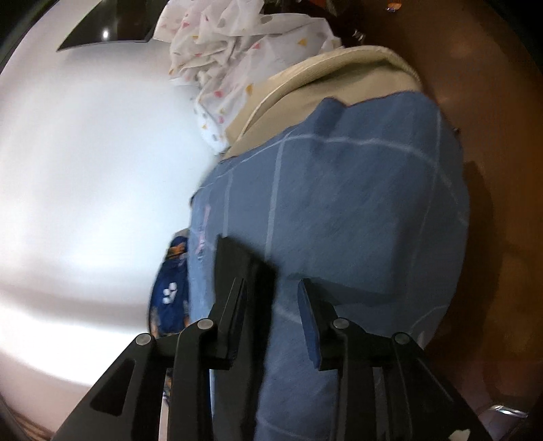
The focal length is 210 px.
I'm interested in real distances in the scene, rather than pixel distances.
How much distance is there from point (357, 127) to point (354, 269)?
9.6 cm

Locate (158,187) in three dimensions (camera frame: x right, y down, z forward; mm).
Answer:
(-394, -150, 646)

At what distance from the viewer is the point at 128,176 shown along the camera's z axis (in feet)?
1.935

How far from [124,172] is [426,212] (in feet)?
2.625

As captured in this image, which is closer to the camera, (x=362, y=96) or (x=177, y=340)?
(x=177, y=340)

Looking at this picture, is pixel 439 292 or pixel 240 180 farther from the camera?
pixel 240 180

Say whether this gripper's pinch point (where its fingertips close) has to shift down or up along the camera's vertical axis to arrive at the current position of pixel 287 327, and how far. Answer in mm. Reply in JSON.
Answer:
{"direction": "down", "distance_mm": 30}

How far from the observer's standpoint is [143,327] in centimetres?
63.6

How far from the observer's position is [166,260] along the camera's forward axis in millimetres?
648

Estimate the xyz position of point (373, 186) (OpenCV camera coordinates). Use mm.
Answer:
(59, -25, 107)

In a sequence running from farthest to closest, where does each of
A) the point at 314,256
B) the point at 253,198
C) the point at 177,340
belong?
the point at 253,198, the point at 314,256, the point at 177,340

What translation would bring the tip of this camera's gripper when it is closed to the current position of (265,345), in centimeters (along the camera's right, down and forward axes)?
(-0.5, 5.6, 2.1)

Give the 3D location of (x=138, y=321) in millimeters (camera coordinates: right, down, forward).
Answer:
(-506, 352, 628)

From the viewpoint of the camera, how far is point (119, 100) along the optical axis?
52.8 centimetres

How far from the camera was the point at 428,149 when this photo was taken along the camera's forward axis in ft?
0.322

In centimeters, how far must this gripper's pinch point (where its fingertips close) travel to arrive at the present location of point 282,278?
1.6

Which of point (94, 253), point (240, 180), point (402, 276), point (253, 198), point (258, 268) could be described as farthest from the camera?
point (94, 253)

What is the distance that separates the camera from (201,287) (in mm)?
390

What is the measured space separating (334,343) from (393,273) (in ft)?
0.171

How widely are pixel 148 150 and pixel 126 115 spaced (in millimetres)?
185

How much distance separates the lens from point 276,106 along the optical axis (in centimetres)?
31.6

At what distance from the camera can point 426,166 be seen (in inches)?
3.81

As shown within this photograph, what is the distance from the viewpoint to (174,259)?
64.3 cm

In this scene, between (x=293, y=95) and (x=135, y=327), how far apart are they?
89.0 cm

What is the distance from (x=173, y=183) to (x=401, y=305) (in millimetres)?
740

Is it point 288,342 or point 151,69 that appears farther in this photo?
point 151,69

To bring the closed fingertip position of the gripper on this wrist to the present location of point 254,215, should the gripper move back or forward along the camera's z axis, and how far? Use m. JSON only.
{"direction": "forward", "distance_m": 0.061}
